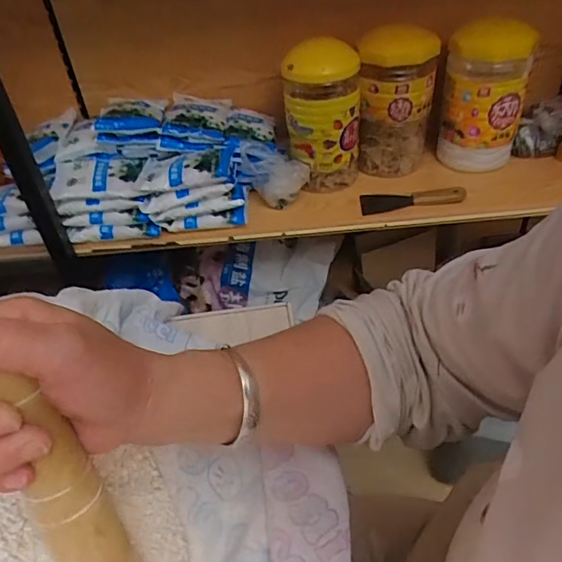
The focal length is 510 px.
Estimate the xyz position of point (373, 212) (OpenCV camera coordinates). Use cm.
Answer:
(16.6, -12.2, 90.7)

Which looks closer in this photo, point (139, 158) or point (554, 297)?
point (554, 297)

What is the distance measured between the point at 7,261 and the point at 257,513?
0.737 metres

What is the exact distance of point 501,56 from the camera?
100.9 cm

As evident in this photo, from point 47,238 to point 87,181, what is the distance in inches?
4.62

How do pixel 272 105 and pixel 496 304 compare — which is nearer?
pixel 496 304

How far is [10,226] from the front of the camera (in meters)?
0.883

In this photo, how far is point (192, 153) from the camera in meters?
0.889

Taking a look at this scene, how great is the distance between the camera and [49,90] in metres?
0.956

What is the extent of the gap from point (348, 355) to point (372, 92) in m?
0.697

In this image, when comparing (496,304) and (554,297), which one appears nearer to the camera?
(554,297)

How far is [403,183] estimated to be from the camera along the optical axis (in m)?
1.001

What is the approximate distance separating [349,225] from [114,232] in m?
0.417

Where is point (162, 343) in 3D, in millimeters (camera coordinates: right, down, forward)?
(-101, 54, 433)

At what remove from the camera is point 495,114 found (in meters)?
0.902

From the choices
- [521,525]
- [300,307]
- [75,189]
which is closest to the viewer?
[521,525]

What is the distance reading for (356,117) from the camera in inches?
35.52

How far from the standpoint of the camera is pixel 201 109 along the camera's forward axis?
0.951 metres

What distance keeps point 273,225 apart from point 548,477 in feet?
2.353

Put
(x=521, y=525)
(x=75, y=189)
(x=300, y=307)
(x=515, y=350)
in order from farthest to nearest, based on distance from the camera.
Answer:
(x=300, y=307) → (x=75, y=189) → (x=515, y=350) → (x=521, y=525)

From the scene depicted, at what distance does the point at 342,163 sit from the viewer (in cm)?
94.8

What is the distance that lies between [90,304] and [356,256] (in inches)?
27.84

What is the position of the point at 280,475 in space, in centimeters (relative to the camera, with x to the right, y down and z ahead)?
(0.0, 13.3, 34.6)
